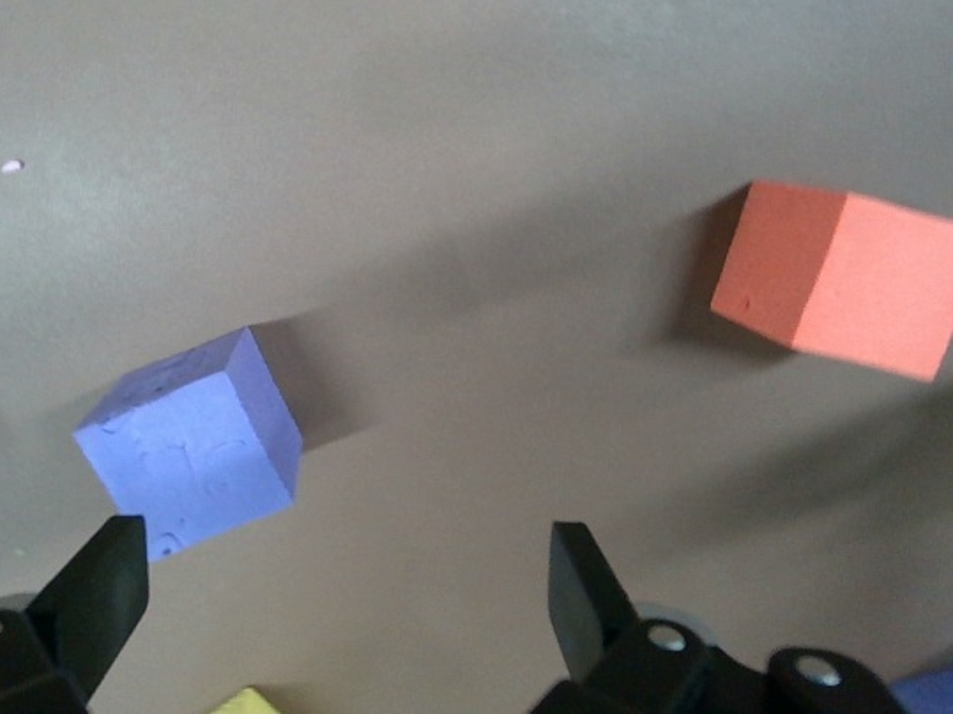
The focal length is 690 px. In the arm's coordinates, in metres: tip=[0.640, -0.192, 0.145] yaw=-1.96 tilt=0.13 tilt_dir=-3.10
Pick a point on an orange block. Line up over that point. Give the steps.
Orange block: pixel (840, 276)
Where the gripper would land: (351, 367)
Gap right in the image: about 0.183 m
Gap up in the image: about 0.048 m
Image right, in the arm's axes = (cos(yaw), sin(yaw)) = (cos(-1.96), sin(-1.96)) = (-0.379, -0.925)
Image up, in the arm's axes = (-sin(yaw), cos(yaw)) = (0.925, -0.379)
Move = gap right * image right + gap up * image up = 0.183 * (-0.379, -0.925) + 0.048 * (0.925, -0.379) = (-0.025, -0.187) m
Target = tip + move = (0.640, -0.192) + (-0.025, -0.187) = (0.615, -0.379) m
Length of the move = sqrt((-0.025)^2 + (-0.187)^2) = 0.189 m
Lined up before moving (within 0.02 m)? 0.189 >= 0.02, so no
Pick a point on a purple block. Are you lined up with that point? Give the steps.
Purple block: pixel (193, 440)
Where the gripper would land: (351, 367)
Gap right in the image: about -0.058 m
Gap up in the image: about -0.007 m
Image right, in the arm's axes = (cos(yaw), sin(yaw)) = (cos(-1.96), sin(-1.96)) = (-0.379, -0.925)
Image up, in the arm's axes = (-sin(yaw), cos(yaw)) = (0.925, -0.379)
Move = gap right * image right + gap up * image up = -0.058 * (-0.379, -0.925) + (-0.007) * (0.925, -0.379) = (0.016, 0.056) m
Target = tip + move = (0.640, -0.192) + (0.016, 0.056) = (0.656, -0.136) m
Length of the move = sqrt(0.016^2 + 0.056^2) = 0.058 m
Lined up (within 0.02 m)? 0.058 >= 0.02, so no
